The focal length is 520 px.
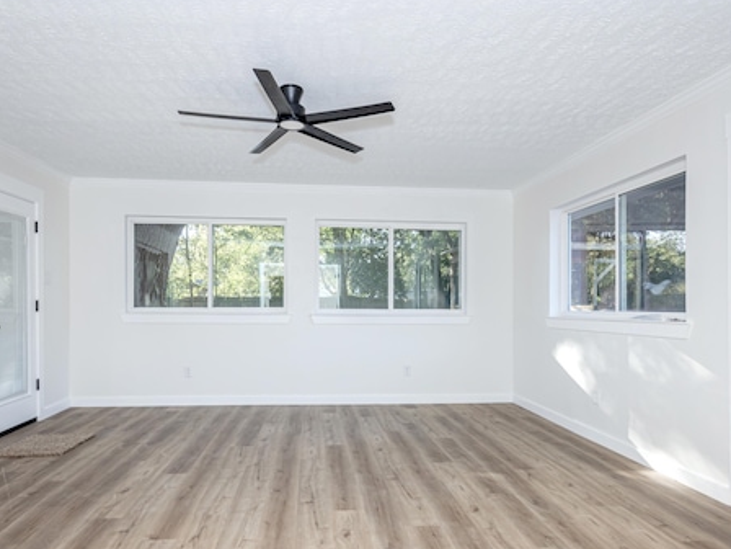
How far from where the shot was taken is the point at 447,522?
266cm

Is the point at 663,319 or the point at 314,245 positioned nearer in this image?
the point at 663,319

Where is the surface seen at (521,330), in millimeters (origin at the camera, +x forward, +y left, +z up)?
(5754, -1751, -632)

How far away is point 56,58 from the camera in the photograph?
291 centimetres

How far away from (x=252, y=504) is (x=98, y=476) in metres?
1.20

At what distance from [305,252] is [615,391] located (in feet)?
11.3

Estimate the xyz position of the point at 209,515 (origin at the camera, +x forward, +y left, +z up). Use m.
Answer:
(2.79, 0.82, -1.28)

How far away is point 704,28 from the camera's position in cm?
248

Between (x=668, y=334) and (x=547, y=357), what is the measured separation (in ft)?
5.92

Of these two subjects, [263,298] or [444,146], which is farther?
[263,298]

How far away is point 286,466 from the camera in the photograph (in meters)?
3.61

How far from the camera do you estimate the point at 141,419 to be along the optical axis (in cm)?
510

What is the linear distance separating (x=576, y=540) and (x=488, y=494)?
0.67 meters

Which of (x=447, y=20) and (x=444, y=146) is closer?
(x=447, y=20)

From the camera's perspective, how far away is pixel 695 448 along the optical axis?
10.2ft

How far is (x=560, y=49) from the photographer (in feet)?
8.89

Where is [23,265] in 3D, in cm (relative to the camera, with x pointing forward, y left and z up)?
(496, 314, 8)

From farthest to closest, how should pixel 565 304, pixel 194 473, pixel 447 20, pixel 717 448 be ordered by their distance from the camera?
pixel 565 304 → pixel 194 473 → pixel 717 448 → pixel 447 20

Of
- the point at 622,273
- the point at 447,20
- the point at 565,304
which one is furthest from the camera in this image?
the point at 565,304

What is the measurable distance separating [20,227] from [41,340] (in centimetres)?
109

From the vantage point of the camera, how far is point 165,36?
105 inches

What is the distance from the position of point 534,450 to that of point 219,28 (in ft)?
11.6

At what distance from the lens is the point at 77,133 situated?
13.8ft
